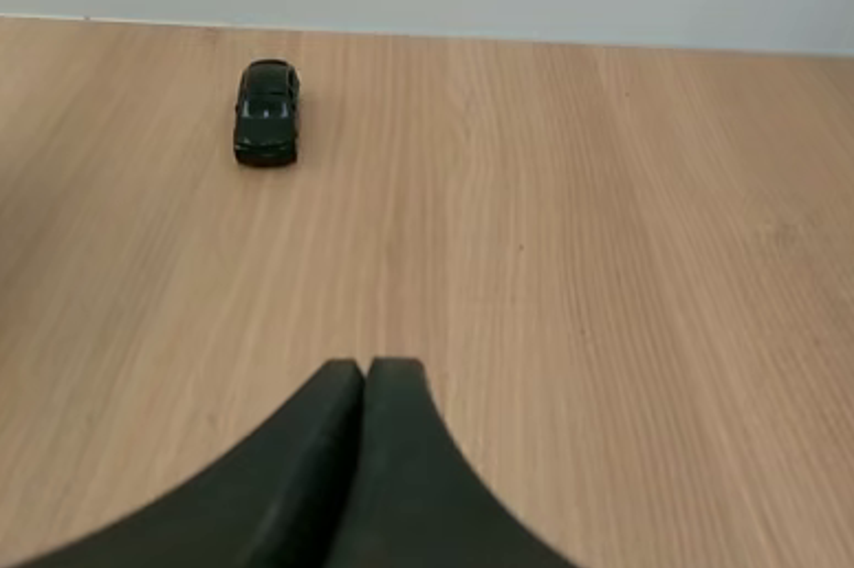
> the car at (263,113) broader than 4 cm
No
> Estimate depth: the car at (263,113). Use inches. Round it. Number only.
15
